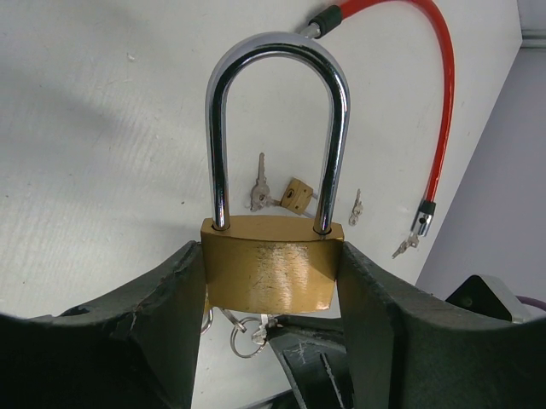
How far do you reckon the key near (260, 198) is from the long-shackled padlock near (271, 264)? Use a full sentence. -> The real-world distance between the key near (260, 198) and the long-shackled padlock near (271, 264) is approximately 16.6 centimetres.
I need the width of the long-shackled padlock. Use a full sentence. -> Measured across, the long-shackled padlock comes to 4.5 centimetres.
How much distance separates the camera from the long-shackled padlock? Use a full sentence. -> The estimated depth of the long-shackled padlock from the camera is 13.3 centimetres.
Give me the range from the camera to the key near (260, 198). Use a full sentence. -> Looking through the camera, the key near (260, 198) is about 29.6 centimetres away.
